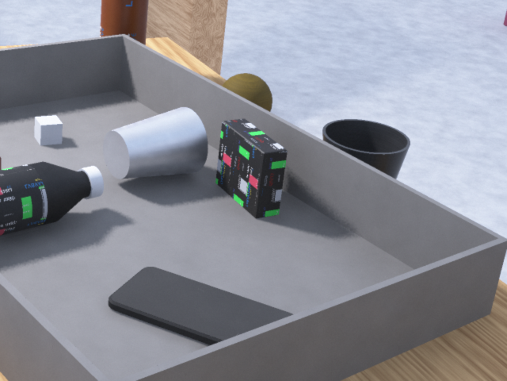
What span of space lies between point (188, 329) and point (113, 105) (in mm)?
496

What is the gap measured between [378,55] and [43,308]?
2.97m

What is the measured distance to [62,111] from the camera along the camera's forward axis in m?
1.18

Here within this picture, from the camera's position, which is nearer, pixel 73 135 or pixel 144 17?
pixel 73 135

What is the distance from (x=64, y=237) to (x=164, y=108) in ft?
1.08

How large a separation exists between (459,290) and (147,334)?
0.26 metres

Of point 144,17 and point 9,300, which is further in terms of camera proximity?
point 144,17

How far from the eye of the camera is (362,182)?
0.95 meters

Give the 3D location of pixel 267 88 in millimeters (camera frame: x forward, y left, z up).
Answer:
(1176, -17, 122)

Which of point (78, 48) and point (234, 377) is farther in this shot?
point (78, 48)

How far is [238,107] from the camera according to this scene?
42.49 inches

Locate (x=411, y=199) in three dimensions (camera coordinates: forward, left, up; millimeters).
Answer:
(909, -146, -8)

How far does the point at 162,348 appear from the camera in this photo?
76.5 cm

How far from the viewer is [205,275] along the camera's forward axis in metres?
0.87

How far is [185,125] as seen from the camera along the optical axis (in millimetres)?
1013

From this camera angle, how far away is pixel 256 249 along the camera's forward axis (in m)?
0.92

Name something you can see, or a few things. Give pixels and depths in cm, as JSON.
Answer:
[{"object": "phone", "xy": [190, 306], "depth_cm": 80.7}, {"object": "block", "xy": [48, 130], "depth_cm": 107.6}]

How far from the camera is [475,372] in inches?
31.03
